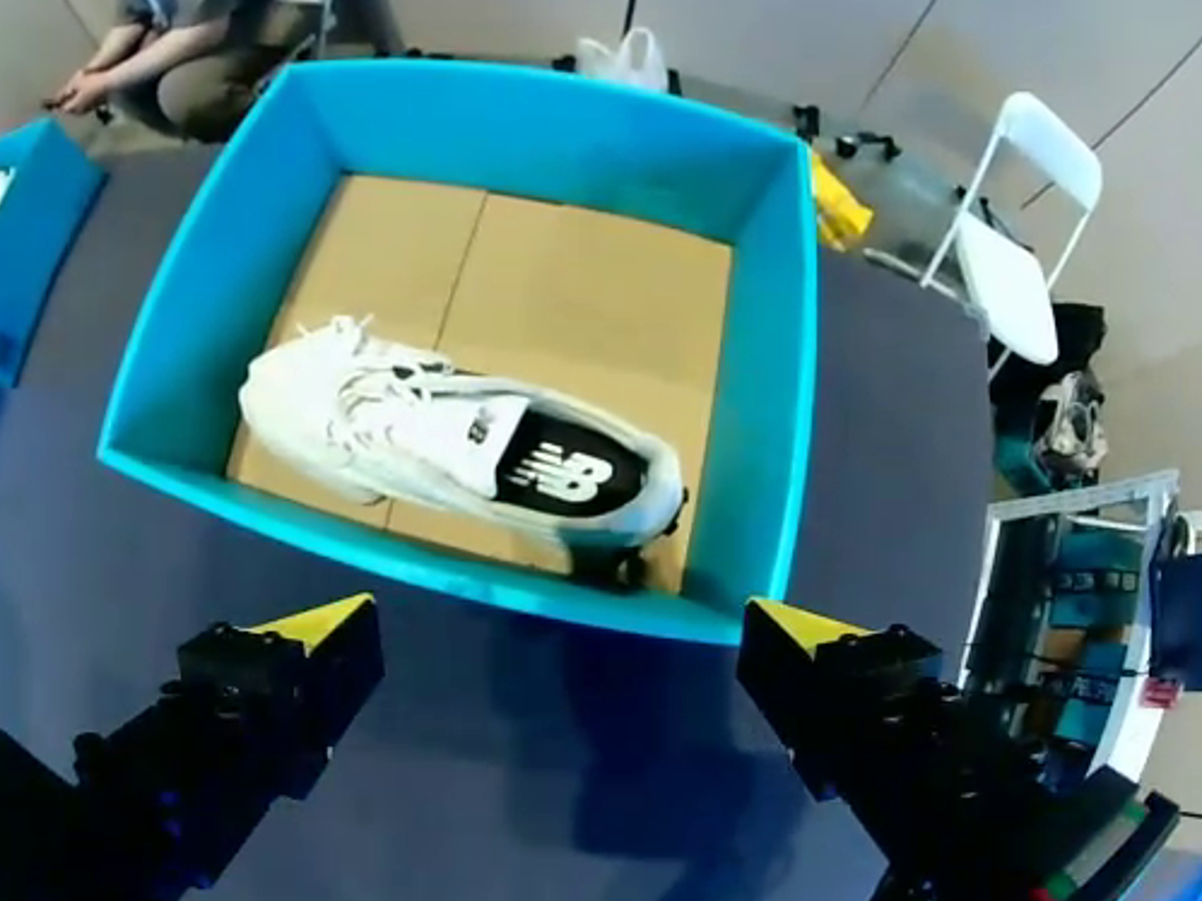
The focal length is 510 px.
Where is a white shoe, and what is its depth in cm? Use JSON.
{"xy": [458, 456], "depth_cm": 23.7}
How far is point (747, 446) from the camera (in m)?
0.280
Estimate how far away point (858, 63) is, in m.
1.065
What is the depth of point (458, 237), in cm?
38.4
